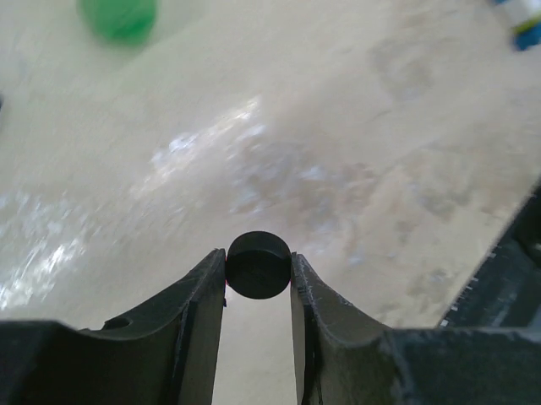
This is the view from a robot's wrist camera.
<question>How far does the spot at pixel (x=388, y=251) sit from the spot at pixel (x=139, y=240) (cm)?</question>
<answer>25.8 cm</answer>
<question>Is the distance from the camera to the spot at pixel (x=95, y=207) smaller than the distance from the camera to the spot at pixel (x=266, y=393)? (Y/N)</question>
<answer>Y</answer>
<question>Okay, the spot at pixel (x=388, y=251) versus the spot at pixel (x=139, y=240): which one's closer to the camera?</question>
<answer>The spot at pixel (x=139, y=240)</answer>
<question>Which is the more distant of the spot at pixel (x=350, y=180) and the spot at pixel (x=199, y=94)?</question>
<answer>The spot at pixel (x=350, y=180)</answer>
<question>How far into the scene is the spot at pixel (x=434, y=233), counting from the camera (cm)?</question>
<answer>39.3 cm</answer>
